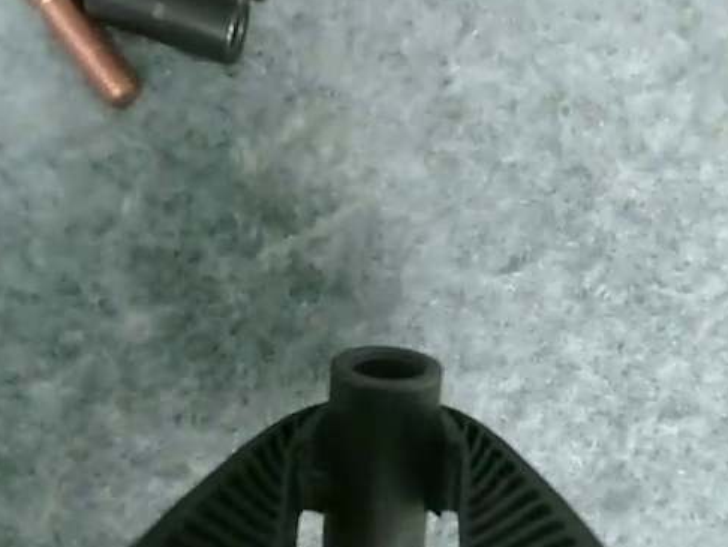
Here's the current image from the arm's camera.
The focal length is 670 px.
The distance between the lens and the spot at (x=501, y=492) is 9.6 cm.
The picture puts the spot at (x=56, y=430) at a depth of 15.1 cm.
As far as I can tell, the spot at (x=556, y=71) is 18.5 cm from the camera.
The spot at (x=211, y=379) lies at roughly 15.7 cm from the camera.
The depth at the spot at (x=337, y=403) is 10.8 cm.
